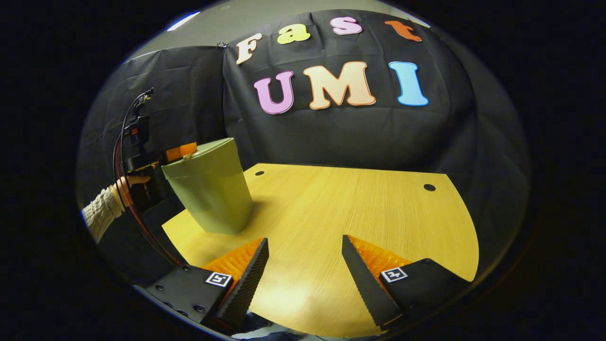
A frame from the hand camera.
Of the spot at pixel 273,210 and the spot at pixel 319,226, the camera is closer to the spot at pixel 319,226.
The spot at pixel 418,238 sits 29 centimetres from the camera.
The spot at pixel 273,210 lies at a distance from the spot at pixel 327,119 of about 58 centimetres.
For the spot at pixel 327,119 versus the spot at pixel 307,267, closer to the camera is the spot at pixel 307,267.
From the camera's viewpoint, the closer of the spot at pixel 246,233 and the spot at pixel 334,279 is the spot at pixel 334,279.
The actual distance between the spot at pixel 418,238 and the spot at pixel 334,279 is close to 24 centimetres.
